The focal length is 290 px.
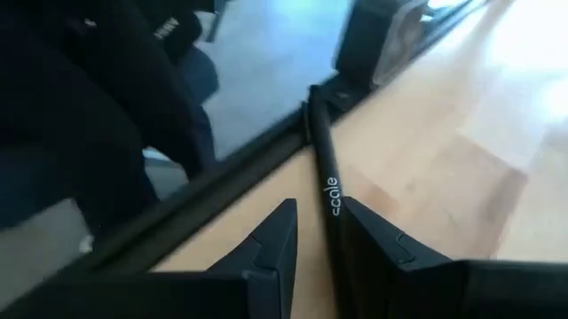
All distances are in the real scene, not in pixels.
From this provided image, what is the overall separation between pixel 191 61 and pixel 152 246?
606mm

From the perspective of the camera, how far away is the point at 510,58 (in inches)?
8.55

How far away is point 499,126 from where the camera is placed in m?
0.166

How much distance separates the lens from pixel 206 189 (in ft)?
0.390

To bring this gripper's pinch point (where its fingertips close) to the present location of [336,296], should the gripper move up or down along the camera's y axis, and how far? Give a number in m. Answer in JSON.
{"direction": "down", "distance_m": 0.029}

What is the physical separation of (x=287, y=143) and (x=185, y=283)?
10.7 centimetres

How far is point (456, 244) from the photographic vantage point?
0.118 meters

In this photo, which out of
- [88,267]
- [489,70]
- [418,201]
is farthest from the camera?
[489,70]

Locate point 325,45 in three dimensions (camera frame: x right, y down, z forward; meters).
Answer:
(0.193, -0.624, 1.556)

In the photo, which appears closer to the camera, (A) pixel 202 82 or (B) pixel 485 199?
(B) pixel 485 199

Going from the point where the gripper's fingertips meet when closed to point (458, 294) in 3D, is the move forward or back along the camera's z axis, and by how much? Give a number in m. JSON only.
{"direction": "back", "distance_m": 0.070}

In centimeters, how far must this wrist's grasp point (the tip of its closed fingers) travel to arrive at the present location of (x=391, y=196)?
4.0

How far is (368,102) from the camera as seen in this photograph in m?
0.164

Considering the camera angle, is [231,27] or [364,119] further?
[231,27]

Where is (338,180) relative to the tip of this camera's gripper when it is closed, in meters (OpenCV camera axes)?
(0.010, -0.010, 0.013)

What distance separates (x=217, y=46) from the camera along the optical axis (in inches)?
56.84

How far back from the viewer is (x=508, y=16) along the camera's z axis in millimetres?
263

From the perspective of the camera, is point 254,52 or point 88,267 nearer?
point 88,267

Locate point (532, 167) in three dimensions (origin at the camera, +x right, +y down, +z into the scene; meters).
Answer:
(0.127, 0.004, 0.149)

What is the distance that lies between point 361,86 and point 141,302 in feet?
0.486

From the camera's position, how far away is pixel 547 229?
12.8 cm

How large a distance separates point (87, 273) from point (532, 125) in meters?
0.234

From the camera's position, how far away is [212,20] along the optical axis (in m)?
1.572

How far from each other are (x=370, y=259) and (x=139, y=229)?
84 mm

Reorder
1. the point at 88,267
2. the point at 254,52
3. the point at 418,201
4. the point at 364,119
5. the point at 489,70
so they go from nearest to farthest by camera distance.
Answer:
1. the point at 88,267
2. the point at 418,201
3. the point at 364,119
4. the point at 489,70
5. the point at 254,52

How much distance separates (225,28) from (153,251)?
165.0 cm

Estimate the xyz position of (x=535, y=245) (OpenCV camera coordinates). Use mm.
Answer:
(106, 36, 122)
